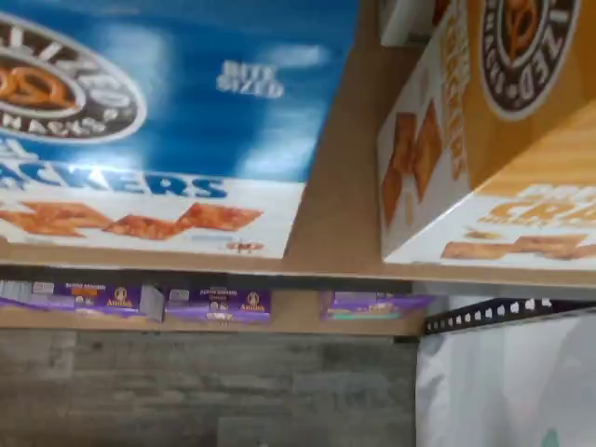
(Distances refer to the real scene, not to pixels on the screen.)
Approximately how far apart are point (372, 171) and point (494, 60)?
159 millimetres

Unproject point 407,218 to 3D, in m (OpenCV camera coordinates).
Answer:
(0.046, -0.007, 0.253)

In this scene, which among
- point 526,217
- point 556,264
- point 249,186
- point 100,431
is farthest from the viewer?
point 100,431

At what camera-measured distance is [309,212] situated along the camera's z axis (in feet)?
1.017

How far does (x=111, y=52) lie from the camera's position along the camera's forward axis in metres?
0.110

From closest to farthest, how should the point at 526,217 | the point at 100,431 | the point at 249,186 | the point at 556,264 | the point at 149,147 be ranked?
the point at 149,147, the point at 249,186, the point at 526,217, the point at 556,264, the point at 100,431

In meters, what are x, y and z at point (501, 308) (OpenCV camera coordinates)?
(0.225, 0.086, 0.650)

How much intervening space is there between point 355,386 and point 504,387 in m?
0.265

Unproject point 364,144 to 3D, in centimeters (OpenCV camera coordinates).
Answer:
(3.4, -5.1, 32.2)

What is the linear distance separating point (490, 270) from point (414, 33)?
140mm

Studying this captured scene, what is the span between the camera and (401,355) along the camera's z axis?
102.6 centimetres

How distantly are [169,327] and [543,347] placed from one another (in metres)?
0.573

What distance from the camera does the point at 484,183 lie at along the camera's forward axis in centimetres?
16.8

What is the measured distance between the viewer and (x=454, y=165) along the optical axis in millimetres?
192

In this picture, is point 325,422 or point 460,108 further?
point 325,422

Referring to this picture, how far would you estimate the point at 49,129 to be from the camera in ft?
0.483

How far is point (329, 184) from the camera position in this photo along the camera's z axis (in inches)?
12.37

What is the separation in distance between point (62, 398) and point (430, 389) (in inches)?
24.58

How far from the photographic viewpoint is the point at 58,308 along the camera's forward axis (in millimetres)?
759

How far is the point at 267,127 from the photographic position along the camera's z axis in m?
0.135

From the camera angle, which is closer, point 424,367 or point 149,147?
point 149,147

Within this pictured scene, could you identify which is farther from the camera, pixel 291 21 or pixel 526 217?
pixel 526 217

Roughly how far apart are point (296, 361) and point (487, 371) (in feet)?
1.065
